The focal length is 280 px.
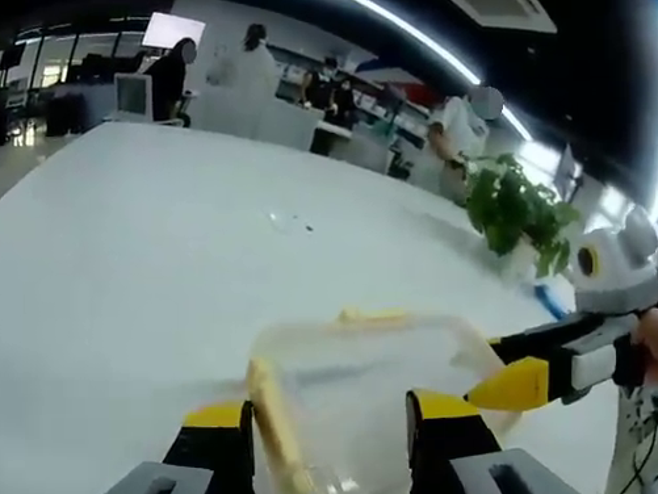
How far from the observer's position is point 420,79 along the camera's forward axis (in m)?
4.312

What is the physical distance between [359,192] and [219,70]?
1881 mm

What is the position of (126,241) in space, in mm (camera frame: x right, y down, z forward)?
(-211, -11, 236)

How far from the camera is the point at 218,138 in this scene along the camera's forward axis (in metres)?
0.741

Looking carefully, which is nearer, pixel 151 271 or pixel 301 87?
pixel 151 271

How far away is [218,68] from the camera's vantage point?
1.756m

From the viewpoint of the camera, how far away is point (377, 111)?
14.216ft

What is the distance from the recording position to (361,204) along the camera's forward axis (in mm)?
635

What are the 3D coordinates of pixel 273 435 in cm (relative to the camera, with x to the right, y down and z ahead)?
(-2.2, 7.2, 8.8)

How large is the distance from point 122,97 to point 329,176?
180.2cm

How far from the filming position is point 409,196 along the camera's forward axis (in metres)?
0.983

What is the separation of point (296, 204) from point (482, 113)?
4.937ft

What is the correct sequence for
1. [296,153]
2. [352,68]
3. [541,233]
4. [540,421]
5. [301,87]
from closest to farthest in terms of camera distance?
1. [540,421]
2. [541,233]
3. [296,153]
4. [301,87]
5. [352,68]

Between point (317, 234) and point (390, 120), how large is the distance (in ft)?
14.480

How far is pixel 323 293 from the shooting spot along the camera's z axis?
29.1cm

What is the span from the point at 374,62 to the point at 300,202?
5098 mm

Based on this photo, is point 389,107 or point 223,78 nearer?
point 223,78

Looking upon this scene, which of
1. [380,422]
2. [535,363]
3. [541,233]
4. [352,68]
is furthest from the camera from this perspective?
[352,68]

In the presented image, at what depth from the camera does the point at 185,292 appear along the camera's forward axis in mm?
217

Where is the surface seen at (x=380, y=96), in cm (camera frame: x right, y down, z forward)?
(84.0, -250.9, 409.4)

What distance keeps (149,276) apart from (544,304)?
877 millimetres

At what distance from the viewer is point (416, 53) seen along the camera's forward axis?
3.851m

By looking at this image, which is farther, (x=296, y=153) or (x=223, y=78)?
(x=223, y=78)
